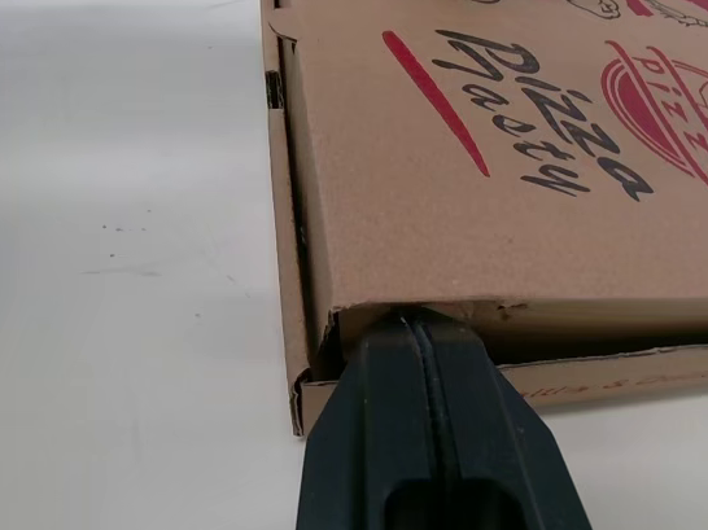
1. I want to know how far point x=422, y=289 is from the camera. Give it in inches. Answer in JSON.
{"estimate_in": 3.4}
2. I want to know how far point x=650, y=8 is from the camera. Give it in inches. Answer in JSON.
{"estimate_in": 7.5}
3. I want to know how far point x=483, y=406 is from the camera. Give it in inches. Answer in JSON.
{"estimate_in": 2.5}
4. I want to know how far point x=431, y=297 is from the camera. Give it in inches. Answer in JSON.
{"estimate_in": 3.4}
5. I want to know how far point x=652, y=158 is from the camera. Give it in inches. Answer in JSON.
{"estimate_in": 5.3}
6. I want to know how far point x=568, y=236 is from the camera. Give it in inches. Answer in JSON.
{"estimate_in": 4.1}
